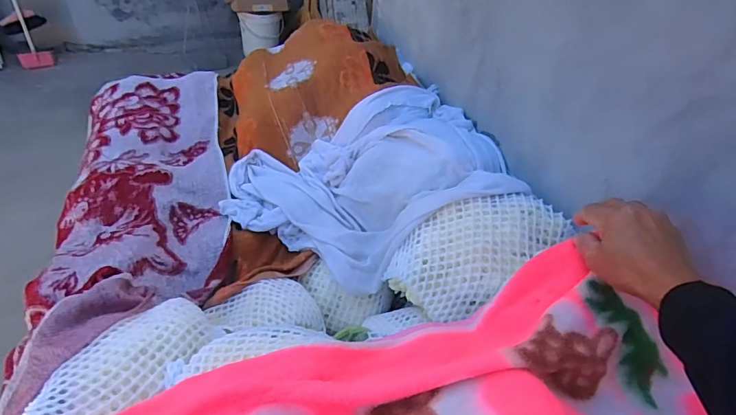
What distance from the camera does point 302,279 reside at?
79.1 cm

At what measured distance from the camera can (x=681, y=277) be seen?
1.233ft

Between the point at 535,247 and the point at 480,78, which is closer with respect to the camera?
the point at 535,247

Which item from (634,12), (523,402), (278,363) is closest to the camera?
(523,402)

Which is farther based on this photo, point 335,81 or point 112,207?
point 335,81

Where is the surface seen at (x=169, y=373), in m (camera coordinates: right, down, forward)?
(-0.239, 0.200, 0.525)

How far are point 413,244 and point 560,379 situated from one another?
285 mm

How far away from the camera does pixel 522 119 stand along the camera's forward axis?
0.747 meters

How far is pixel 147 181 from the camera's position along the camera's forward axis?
0.922m

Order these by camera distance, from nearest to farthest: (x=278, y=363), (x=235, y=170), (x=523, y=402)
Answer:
(x=523, y=402)
(x=278, y=363)
(x=235, y=170)

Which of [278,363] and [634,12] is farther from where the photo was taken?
[634,12]

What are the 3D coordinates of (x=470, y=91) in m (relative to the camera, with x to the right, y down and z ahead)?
(0.207, -0.235, 0.877)

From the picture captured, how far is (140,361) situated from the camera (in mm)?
523

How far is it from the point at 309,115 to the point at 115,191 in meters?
0.445

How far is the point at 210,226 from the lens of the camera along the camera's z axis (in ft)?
2.892

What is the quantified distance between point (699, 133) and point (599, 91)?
0.493 ft

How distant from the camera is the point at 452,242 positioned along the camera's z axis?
0.630 m

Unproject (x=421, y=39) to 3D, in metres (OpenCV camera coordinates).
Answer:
(0.128, -0.403, 1.044)

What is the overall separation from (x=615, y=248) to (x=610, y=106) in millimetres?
252

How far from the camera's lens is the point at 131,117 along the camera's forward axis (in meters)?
1.153

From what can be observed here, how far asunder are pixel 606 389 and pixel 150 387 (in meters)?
0.500

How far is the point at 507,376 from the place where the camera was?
383mm

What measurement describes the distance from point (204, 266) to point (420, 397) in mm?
539
